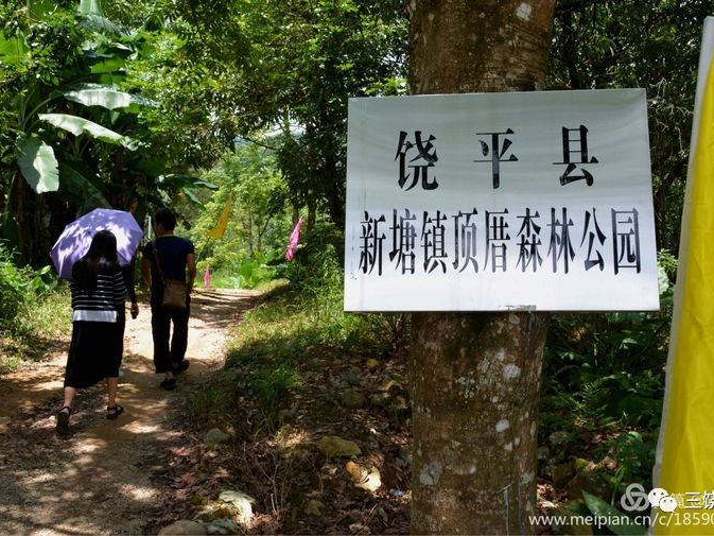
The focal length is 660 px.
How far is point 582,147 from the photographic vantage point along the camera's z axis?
2329mm

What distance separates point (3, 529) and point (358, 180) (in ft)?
9.67

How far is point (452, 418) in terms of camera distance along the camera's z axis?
223cm

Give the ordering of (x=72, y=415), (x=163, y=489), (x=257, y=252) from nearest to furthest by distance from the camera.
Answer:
(x=163, y=489)
(x=72, y=415)
(x=257, y=252)

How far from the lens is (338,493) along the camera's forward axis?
408 cm

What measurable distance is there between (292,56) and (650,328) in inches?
223

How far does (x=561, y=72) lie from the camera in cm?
628

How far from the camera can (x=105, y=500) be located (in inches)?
158

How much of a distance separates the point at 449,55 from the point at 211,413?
12.3 feet

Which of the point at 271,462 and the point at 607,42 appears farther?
the point at 607,42

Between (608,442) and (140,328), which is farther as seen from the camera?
(140,328)

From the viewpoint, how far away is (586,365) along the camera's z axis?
508cm

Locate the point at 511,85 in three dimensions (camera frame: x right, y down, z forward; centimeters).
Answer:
(54, -64, 230)

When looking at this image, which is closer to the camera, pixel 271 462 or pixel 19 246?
pixel 271 462

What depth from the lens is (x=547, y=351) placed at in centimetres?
525

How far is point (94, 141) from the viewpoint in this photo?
11693mm

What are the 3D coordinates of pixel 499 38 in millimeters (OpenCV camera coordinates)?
(483, -779, 2242)

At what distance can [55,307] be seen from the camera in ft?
28.1

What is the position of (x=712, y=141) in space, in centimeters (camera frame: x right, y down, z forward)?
(123, -44, 229)

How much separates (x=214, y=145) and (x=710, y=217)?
7.93 metres

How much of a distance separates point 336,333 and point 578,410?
2626 mm

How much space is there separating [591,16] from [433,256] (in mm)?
4828

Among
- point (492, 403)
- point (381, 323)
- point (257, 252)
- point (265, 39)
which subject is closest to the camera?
point (492, 403)
